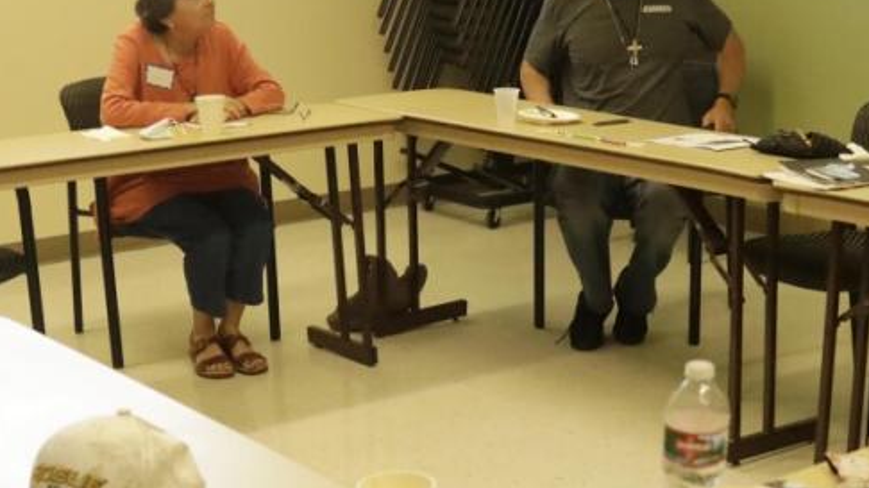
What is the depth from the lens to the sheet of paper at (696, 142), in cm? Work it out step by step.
Edges: (656, 137), (751, 146)
Real span parallel to the image plane ≈ 25.3 cm
Apparent span = √((751 − 656)² + (146 − 137)²) = 95 px
Focal length ≈ 1560 px
Depth = focal length × real span ÷ apparent span = 1560 × 25.3 ÷ 95 = 415.5 cm
